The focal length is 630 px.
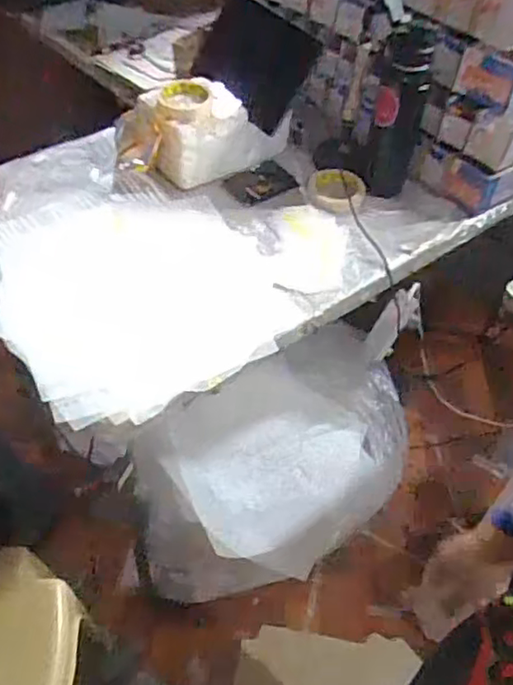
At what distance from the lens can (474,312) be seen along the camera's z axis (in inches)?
67.96

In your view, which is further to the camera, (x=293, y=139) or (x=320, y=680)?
(x=320, y=680)

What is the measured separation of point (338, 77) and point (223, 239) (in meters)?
0.431

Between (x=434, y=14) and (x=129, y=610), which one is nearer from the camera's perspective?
(x=434, y=14)

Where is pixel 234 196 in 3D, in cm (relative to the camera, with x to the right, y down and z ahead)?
(-3.8, -25.4, 110.9)

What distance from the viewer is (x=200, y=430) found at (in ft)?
3.628

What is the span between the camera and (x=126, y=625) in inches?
52.12

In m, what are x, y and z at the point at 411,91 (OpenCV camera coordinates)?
(0.246, -0.399, 1.008)

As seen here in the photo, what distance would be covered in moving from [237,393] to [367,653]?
2.199 ft

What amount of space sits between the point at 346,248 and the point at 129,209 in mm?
378

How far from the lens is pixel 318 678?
1.319m

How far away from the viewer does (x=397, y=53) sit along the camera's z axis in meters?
0.951

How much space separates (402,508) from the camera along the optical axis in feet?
5.176

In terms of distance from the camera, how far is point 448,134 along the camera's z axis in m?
1.066

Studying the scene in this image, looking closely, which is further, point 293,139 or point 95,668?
point 95,668

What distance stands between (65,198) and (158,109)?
0.219 meters

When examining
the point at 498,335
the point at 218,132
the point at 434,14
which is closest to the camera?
the point at 434,14

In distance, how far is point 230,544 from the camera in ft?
3.168

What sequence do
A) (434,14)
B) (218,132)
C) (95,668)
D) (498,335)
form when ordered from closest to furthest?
(434,14) → (218,132) → (95,668) → (498,335)

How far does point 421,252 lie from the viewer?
1.032 meters

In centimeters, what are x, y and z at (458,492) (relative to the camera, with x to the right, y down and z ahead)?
(52.6, 39.1, 162.6)

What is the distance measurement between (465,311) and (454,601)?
115.6 centimetres

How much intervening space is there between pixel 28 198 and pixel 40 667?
2.451ft
